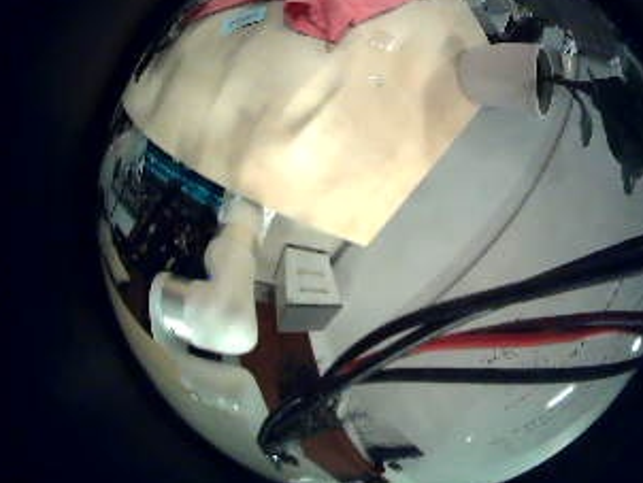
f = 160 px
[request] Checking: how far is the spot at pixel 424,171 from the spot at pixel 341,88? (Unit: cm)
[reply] 30.0 centimeters.
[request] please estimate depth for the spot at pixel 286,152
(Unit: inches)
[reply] 11.7 inches.
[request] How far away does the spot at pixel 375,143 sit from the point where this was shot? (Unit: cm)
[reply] 28.9 centimeters.
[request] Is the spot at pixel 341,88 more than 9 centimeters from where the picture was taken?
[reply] Yes.
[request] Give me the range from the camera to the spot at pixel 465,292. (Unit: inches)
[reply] 19.8 inches.
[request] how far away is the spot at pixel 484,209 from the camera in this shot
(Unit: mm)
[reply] 452 millimeters.
